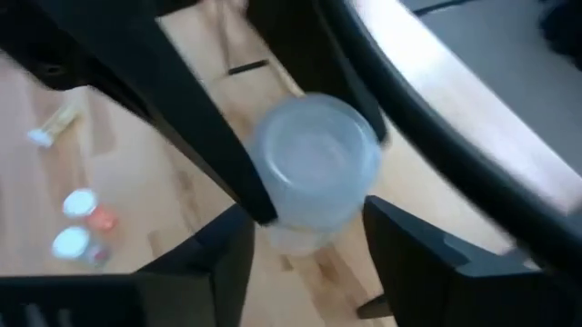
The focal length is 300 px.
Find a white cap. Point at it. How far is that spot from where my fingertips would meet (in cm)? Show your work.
Where the fingertips would meet: at (318, 211), depth ≈ 10.9 cm
White cap: at (71, 241), depth ≈ 26.5 cm
Forward = object depth - fingertip depth = 26.5 - 10.9 = 15.6 cm
Right of the fingertips ≈ -20.8 cm
Down from the fingertips ≈ 5.4 cm
Total distance = √(forward² + right² + down²) = √(15.6² + (-20.8)² + 5.4²) = 26.6 cm
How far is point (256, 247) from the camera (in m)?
0.340
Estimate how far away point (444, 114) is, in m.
0.276
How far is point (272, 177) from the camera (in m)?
0.065
